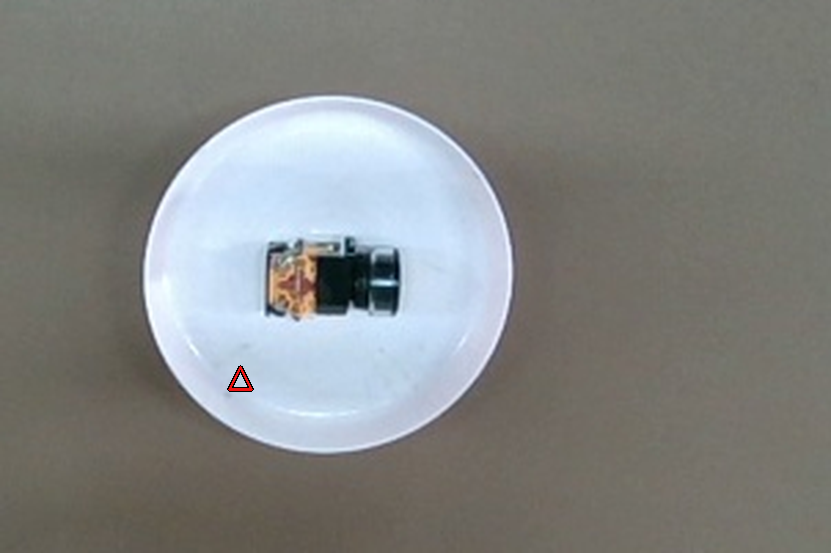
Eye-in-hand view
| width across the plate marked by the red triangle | 18.6 centimeters. |
